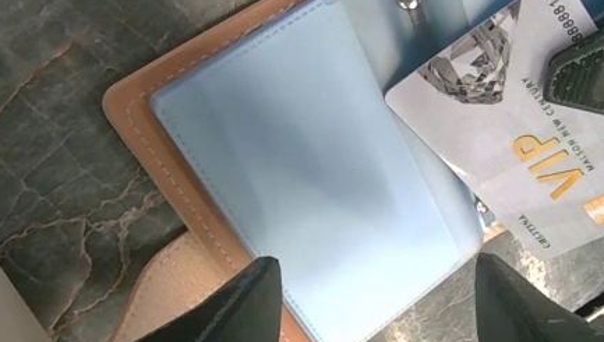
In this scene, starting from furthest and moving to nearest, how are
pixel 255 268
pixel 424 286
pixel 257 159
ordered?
pixel 424 286, pixel 257 159, pixel 255 268

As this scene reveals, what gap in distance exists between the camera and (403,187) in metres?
0.171

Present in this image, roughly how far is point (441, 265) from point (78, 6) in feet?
0.401

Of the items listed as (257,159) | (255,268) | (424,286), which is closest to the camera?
(255,268)

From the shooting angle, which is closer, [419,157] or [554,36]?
[554,36]

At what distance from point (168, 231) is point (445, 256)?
3.30 inches

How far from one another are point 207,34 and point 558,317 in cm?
9.7

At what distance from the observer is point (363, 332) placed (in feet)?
0.608

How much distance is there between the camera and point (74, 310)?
0.158 m

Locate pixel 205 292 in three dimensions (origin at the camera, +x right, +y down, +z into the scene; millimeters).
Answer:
(-26, 33, 168)

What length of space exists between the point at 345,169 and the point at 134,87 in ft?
0.183

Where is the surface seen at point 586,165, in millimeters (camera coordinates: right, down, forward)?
(81, -2, 163)

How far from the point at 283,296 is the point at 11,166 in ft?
0.247

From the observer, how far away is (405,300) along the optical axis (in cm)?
18.7

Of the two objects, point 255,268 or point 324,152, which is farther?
point 324,152

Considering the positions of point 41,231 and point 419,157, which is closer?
point 41,231

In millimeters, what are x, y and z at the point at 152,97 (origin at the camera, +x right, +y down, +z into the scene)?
(-33, -17, 142)

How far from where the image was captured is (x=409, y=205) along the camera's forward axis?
173 mm

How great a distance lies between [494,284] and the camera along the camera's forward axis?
0.116 meters

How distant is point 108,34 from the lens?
0.137m

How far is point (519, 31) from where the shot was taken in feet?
0.470

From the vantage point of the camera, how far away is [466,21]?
0.497 ft

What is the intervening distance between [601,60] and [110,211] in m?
0.123
